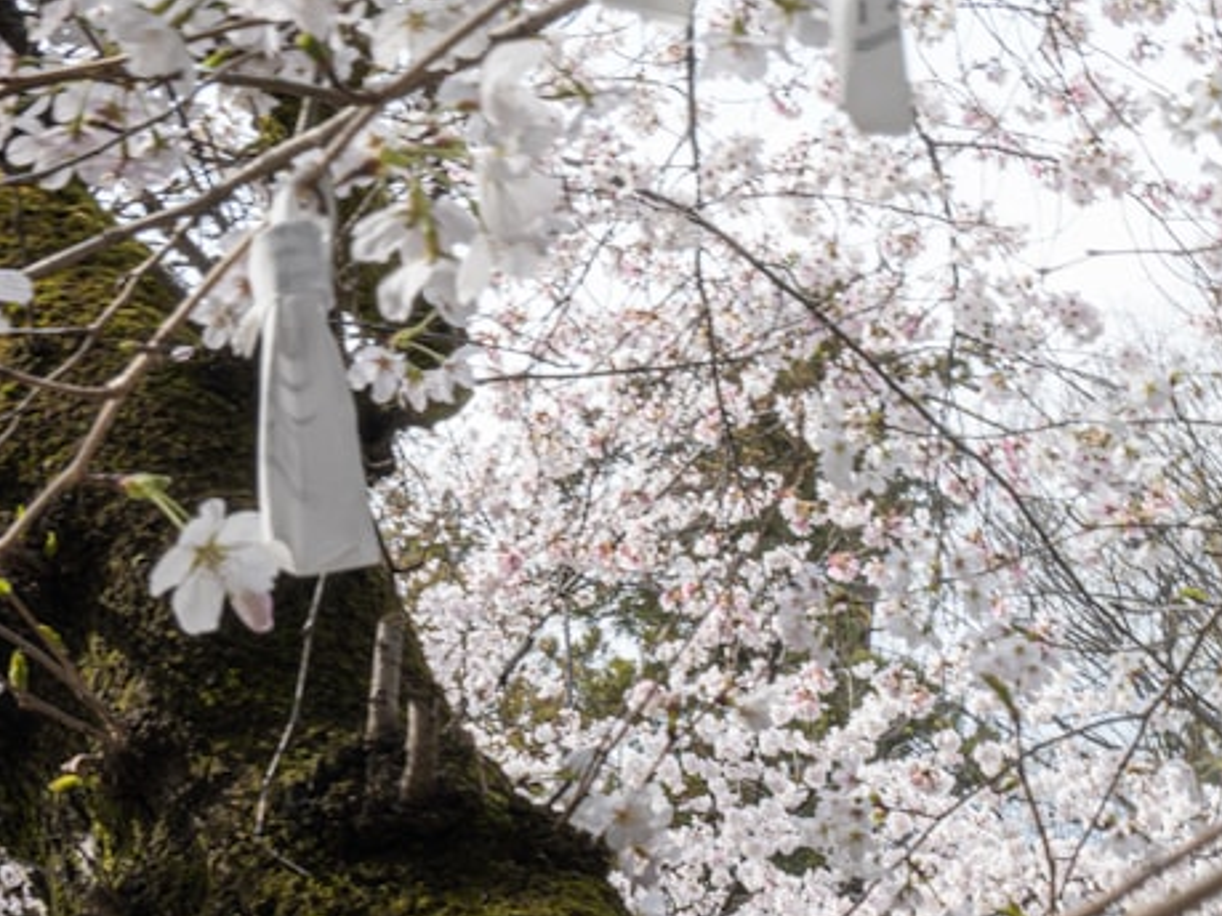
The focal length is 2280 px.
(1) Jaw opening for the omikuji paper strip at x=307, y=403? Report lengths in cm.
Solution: 1.9
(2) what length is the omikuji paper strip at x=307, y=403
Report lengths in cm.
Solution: 8.3
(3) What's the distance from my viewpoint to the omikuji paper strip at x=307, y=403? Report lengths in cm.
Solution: 48.8
